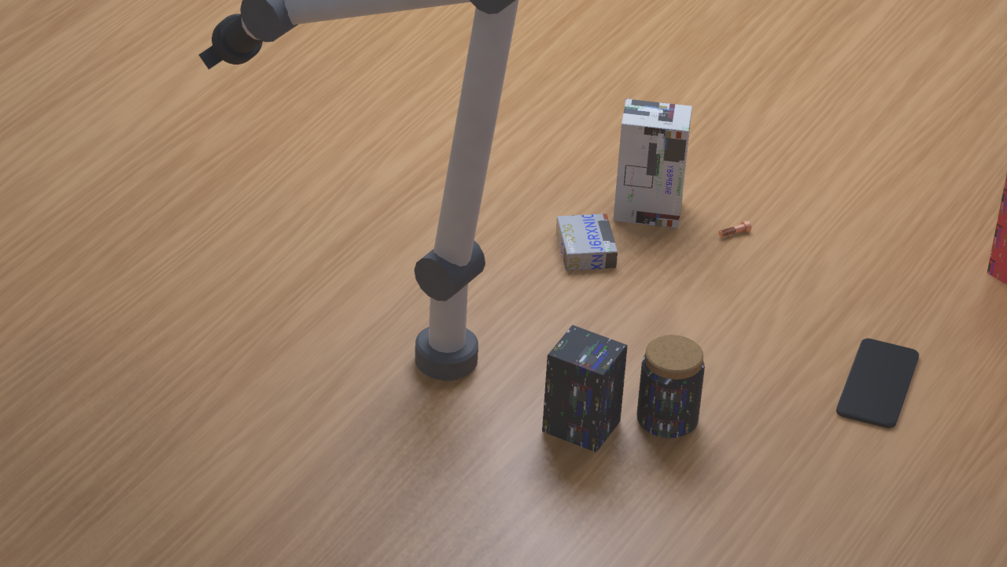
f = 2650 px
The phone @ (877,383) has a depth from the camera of 338 cm.
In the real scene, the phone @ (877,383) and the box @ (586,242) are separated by 44 cm, point to point.
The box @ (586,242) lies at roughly 355 cm from the camera.
